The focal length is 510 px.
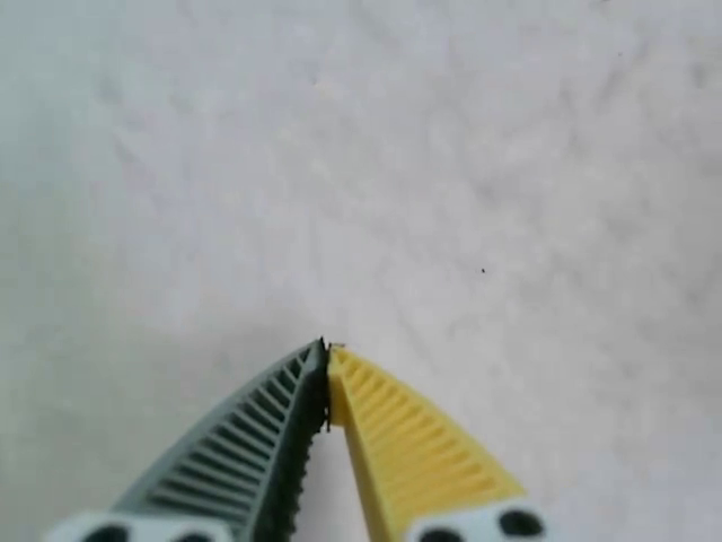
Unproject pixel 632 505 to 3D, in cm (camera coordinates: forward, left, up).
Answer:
(13.4, -7.1, -6.1)

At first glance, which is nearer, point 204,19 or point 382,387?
point 382,387

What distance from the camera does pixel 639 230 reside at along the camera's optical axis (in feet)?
0.480

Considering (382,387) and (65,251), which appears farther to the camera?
(65,251)

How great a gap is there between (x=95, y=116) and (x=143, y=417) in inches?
3.88

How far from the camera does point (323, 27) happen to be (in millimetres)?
167

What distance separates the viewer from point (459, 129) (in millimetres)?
157

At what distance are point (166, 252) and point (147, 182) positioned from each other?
2.4 cm

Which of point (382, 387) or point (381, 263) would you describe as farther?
point (381, 263)

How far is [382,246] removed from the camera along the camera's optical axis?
15.2 centimetres

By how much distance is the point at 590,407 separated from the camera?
14.0 cm

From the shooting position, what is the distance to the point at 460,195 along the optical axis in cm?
15.3

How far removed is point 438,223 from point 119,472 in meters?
0.118

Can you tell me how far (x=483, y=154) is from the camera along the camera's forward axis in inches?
6.09

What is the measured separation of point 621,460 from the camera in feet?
0.449

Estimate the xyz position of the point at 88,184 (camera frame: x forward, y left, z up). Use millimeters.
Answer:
(164, 88, 29)

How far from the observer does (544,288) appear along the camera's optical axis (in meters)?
0.146

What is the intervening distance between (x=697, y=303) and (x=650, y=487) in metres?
0.052

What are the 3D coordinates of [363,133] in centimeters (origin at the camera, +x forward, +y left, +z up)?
(15.9, 0.0, 4.4)

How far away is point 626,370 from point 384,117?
4.01 inches

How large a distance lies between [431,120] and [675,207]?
75mm
